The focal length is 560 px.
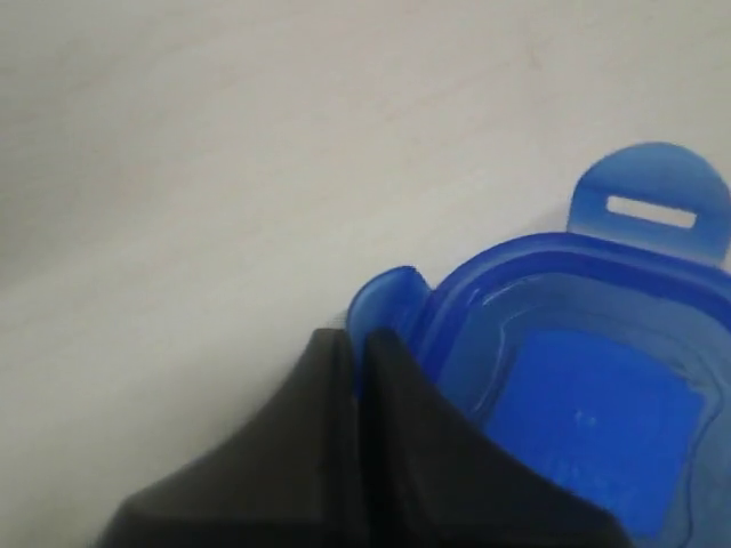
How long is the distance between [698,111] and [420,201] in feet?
0.30

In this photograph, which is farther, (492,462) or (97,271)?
(97,271)

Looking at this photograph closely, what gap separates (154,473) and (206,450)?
0.01 m

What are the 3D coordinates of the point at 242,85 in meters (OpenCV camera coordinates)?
(-0.033, -0.045, 0.155)

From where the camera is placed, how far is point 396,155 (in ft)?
0.51

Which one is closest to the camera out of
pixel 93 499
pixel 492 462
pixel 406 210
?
pixel 492 462

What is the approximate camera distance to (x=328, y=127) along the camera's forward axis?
154 millimetres

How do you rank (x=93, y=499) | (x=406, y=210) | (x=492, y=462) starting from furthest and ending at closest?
(x=406, y=210)
(x=93, y=499)
(x=492, y=462)

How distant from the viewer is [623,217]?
0.514 feet

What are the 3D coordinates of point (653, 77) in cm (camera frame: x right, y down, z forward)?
(8.8, -5.2, 17.2)

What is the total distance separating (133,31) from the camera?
15.6 centimetres

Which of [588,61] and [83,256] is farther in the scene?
[588,61]

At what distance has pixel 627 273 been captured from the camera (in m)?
0.15

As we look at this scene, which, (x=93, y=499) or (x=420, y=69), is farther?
(x=420, y=69)

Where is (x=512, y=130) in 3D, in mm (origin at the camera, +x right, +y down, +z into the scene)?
(43, -34, 161)

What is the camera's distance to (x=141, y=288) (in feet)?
0.44

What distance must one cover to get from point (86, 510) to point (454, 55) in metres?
0.15

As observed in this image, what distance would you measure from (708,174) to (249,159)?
129 millimetres

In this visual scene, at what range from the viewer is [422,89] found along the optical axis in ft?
0.53

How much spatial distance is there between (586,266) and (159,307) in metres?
0.11

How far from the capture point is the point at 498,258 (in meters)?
0.15

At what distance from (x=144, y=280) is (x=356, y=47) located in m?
0.09

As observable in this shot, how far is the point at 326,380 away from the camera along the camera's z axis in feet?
0.32
